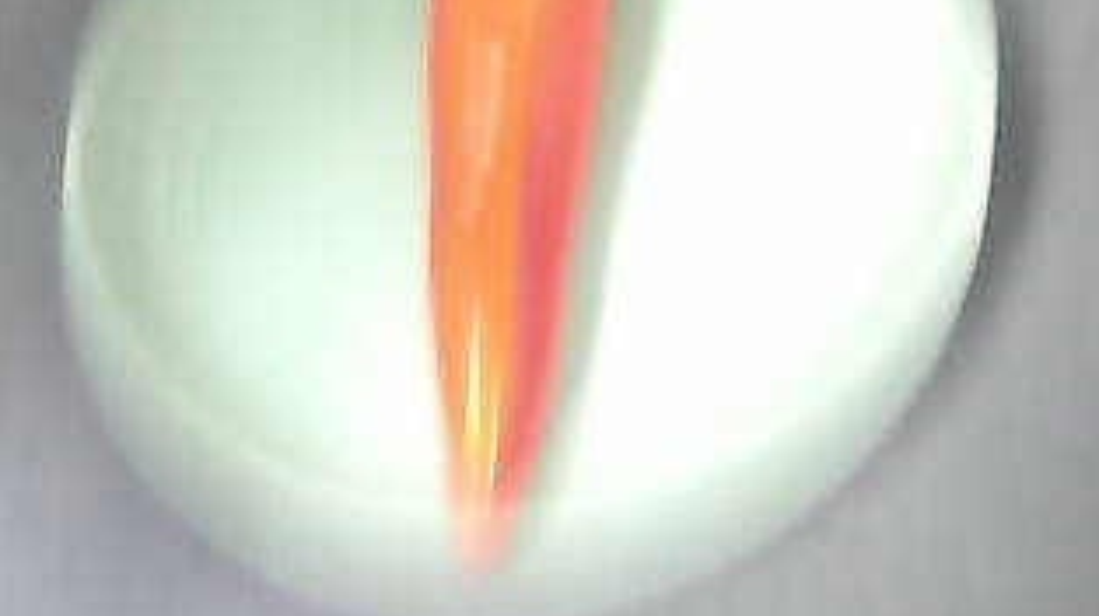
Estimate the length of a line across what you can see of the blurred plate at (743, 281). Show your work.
True size ≈ 21.0 cm
Edge pixels: (68, 154), (988, 154)
Apparent size = 988 - 68 = 920 px
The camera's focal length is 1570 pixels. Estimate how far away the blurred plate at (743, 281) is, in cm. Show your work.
Depth = focal length * true size / apparent size = 1570 * 21.0 / 920 = 35.8 cm
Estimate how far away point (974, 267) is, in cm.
32.6
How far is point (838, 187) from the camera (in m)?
0.333
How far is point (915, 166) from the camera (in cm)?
32.7
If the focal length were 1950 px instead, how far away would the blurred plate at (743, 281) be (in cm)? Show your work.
Depth = focal length * true size / apparent size = 1950 * 21.0 / 920 = 44.5 cm
